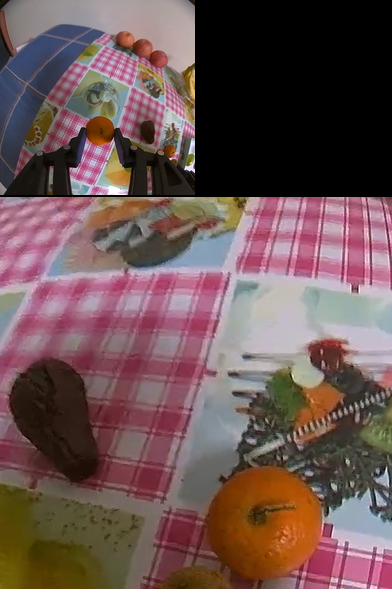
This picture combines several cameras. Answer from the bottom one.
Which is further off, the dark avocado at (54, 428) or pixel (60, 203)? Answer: pixel (60, 203)
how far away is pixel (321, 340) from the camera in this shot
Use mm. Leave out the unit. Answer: 183
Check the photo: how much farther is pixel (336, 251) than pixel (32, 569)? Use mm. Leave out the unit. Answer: 63
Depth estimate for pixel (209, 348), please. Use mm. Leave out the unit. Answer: 192
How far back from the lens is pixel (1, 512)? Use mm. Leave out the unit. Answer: 167
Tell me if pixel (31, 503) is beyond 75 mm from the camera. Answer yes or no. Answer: yes
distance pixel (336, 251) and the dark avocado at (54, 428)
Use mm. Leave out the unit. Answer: 168
